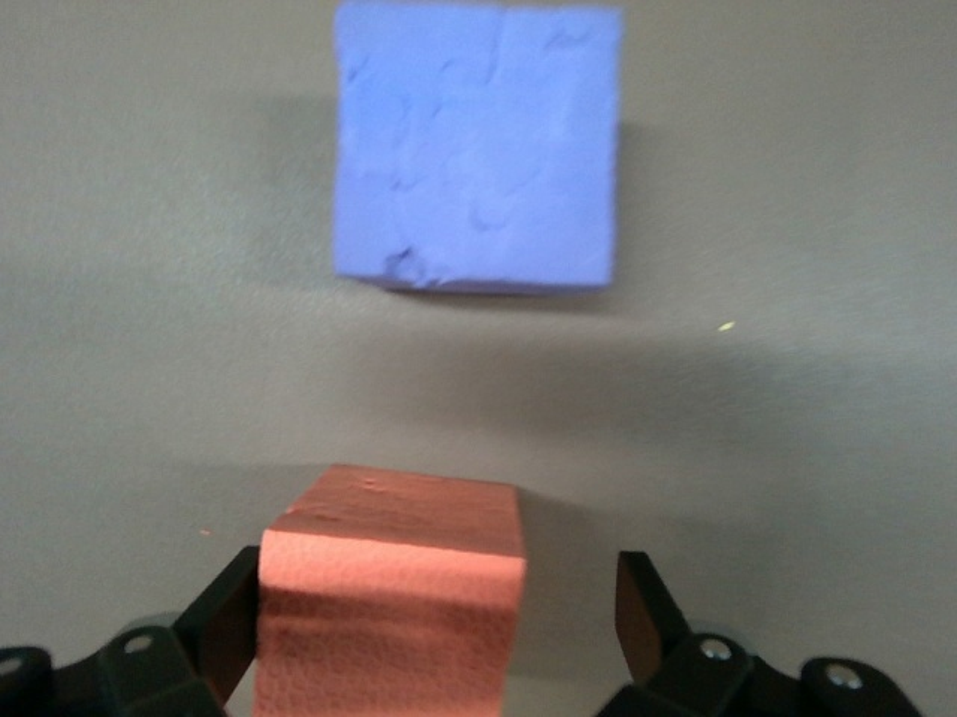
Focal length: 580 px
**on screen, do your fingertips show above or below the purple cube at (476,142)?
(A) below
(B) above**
(A) below

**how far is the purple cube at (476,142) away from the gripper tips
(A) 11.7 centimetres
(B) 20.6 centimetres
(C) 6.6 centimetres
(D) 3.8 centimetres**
(A) 11.7 centimetres

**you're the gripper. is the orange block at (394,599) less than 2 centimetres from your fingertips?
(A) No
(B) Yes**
(A) No

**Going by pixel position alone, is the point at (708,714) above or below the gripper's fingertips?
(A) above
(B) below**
(B) below

